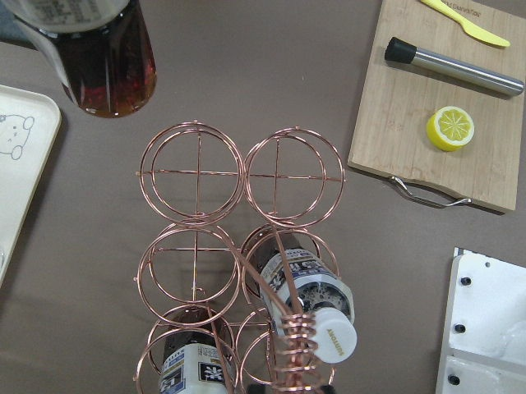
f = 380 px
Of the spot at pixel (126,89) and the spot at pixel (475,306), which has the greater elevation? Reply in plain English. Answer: It's the spot at pixel (126,89).
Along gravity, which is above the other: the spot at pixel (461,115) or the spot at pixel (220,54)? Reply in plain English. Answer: It's the spot at pixel (461,115).
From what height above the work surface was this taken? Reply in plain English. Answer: It's 47.9 cm up.
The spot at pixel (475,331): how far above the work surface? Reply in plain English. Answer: It's 1.8 cm up.
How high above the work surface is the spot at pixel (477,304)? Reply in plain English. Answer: It's 1.7 cm up.
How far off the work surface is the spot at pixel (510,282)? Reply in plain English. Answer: It's 1.5 cm up.
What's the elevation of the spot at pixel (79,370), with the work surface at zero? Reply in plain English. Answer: It's 0.0 cm up.
